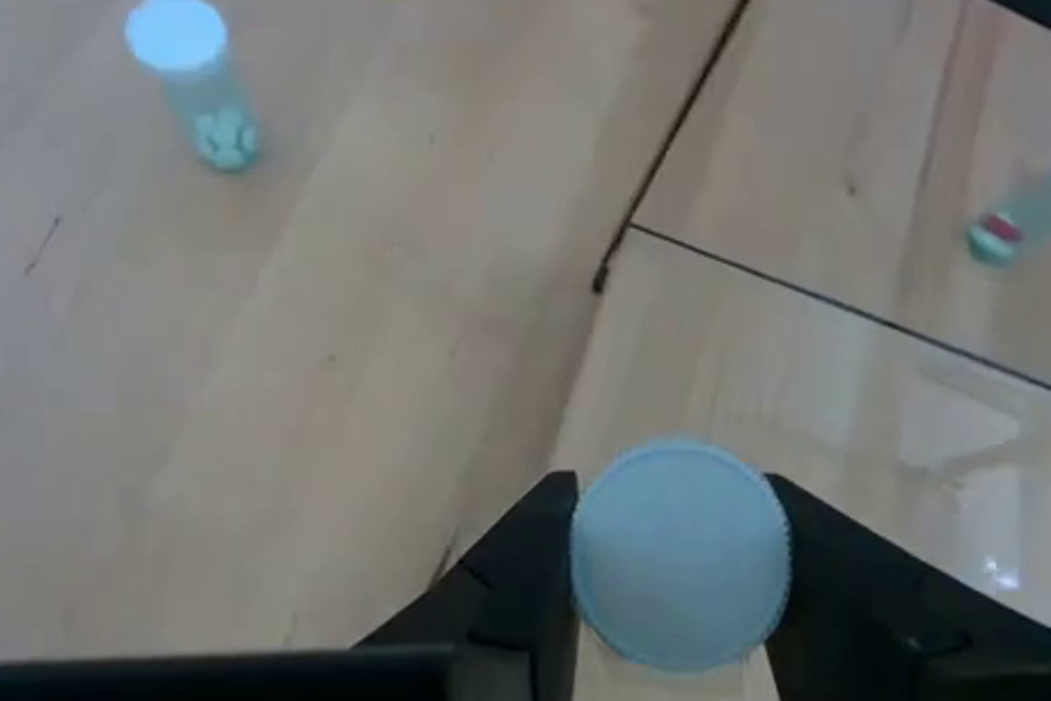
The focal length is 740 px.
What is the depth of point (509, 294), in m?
0.285
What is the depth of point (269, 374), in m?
0.258
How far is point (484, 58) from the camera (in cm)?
30.7
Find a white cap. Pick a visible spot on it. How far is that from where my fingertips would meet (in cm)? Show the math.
Where the fingertips would meet: pixel (668, 516), depth ≈ 11.0 cm
White cap: pixel (681, 550), depth ≈ 8.7 cm
Ahead = object depth - fingertip depth = 8.7 - 11.0 = -2.3 cm
Right of the fingertips ≈ -0.1 cm
Down from the fingertips ≈ 0.0 cm
Distance = √(ahead² + right² + down²) = √((-2.3)² + (-0.1)² + 0.0²) = 2.3 cm
